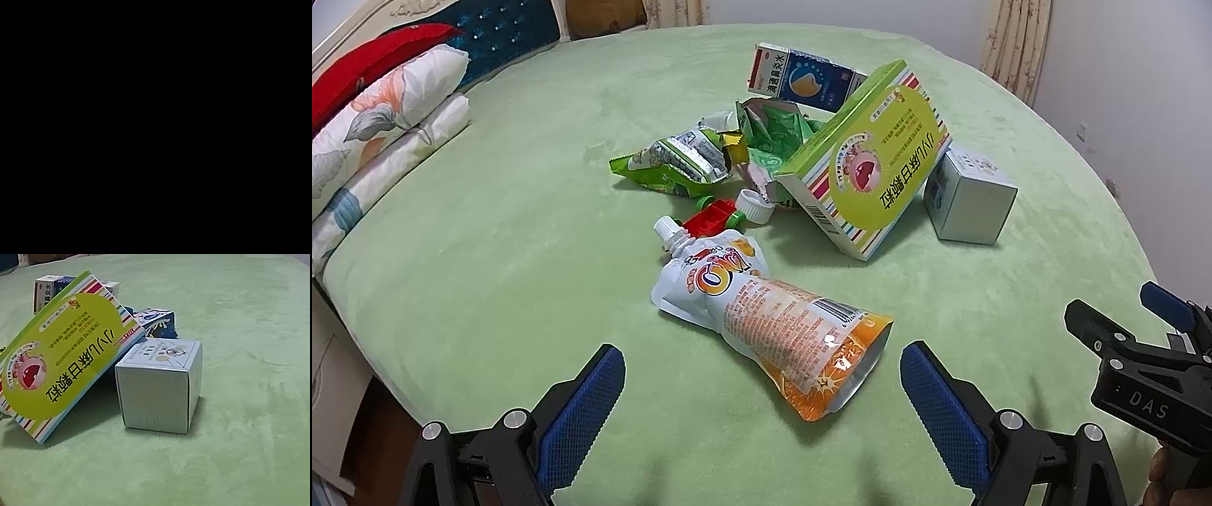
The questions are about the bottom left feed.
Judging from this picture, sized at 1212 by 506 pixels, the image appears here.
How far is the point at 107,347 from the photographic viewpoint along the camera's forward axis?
0.814 feet

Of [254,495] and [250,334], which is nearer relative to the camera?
[254,495]

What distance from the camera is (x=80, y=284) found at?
245 mm

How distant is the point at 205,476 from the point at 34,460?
0.155 meters

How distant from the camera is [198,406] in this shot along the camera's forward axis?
27.0 cm

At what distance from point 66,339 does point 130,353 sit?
0.201 feet

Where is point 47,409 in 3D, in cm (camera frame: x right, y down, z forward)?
(-9.8, 2.3, 23.8)

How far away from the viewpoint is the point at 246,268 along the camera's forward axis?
95.0cm

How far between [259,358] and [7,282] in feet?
5.121

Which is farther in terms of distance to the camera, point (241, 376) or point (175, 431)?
point (241, 376)

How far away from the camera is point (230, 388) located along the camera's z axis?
0.294m

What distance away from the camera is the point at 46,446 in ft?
0.812

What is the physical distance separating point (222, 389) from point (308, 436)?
0.106m

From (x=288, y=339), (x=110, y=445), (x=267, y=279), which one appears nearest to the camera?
(x=110, y=445)

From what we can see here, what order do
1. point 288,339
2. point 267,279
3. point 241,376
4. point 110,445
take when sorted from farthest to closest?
point 267,279 → point 288,339 → point 241,376 → point 110,445

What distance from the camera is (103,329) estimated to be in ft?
0.812

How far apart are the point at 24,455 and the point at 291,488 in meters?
0.237

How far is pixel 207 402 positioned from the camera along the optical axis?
276 millimetres

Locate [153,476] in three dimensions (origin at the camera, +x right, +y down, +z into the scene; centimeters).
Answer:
(-0.2, 7.3, 20.3)

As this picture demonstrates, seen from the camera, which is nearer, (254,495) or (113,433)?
(254,495)

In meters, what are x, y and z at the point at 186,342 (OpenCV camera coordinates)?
(0.028, -0.035, 0.255)

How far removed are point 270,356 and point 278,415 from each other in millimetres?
128

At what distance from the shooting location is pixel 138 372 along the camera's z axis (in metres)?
0.219
